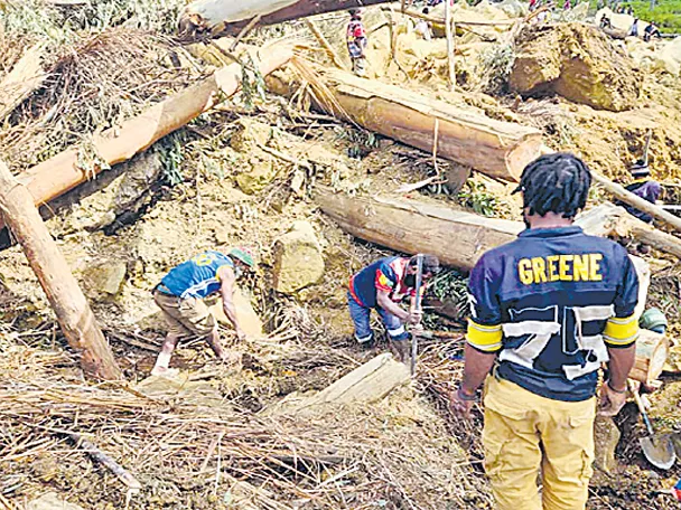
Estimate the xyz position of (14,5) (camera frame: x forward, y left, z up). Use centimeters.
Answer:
(709, 369, 283)

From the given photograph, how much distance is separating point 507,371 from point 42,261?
381 cm

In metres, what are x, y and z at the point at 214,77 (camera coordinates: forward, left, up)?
(5.98, 1.22, 1.72)

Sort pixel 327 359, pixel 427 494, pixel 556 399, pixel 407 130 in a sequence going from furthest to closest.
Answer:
pixel 407 130
pixel 327 359
pixel 427 494
pixel 556 399

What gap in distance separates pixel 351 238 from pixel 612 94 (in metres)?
5.30

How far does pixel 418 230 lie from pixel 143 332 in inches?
103

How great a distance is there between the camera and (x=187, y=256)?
5.82 metres

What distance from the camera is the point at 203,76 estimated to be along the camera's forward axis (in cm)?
651

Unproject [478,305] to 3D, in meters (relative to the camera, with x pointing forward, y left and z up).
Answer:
(2.48, -0.57, -0.21)

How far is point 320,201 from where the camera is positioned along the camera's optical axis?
6.24m

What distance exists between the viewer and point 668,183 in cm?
824

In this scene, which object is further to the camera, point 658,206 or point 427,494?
point 658,206

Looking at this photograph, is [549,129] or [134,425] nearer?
[134,425]

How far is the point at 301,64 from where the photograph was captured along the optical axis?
6723 mm

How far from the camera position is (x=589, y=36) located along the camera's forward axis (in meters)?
8.84

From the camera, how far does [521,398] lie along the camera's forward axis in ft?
8.45

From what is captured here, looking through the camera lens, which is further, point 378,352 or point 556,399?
point 378,352

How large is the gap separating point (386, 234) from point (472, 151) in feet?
3.63

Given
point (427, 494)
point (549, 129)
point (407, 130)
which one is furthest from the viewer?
point (549, 129)

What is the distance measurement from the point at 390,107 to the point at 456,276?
195 centimetres

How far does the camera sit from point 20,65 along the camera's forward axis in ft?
20.3

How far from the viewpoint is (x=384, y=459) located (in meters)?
3.40

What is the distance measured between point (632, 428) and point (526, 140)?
274 cm
